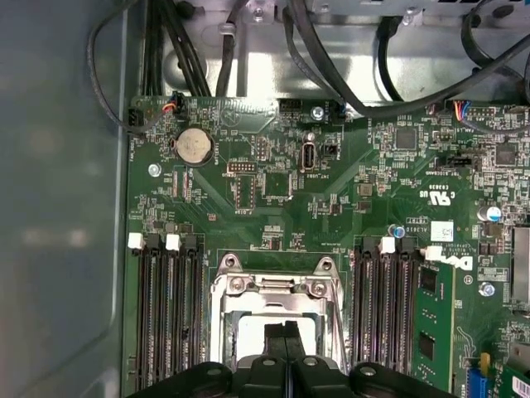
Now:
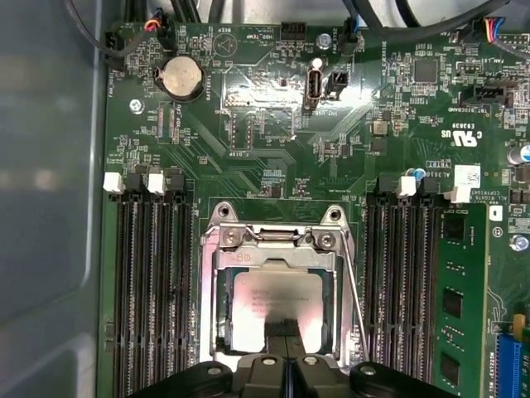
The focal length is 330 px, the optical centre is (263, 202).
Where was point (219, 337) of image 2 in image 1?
hidden
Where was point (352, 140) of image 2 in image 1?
[341, 200]
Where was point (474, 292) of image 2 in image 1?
[444, 337]
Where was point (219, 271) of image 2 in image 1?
[225, 314]
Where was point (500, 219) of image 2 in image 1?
[470, 268]
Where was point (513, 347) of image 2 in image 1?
[480, 382]
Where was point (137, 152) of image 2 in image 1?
[154, 210]
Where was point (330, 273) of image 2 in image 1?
[322, 316]
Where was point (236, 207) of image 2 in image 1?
[241, 258]
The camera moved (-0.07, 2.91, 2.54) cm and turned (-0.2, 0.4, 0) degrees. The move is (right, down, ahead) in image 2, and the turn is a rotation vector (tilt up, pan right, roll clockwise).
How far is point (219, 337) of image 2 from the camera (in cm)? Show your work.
Same point in image 1: hidden, so can't triangulate
Depth: about 16.2 cm
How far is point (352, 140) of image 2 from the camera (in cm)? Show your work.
Same point in image 1: (341, 200)
Lens distortion: small
With the camera's turn undone = (341, 200) rotated by (0.2, -0.4, 0) degrees = (339, 199)
Parallax in y = 199 - 140 = 59 px
Pixels from centre = 199 - 202 = -3 px
Depth = (focal length * move down - pixels from centre * move ahead) / parallax = (330 * 2.91 - (-3) * 2.54) / 59 = (960.3 - (-7.62)) / 59 = 967.92 / 59 = 16.4 cm
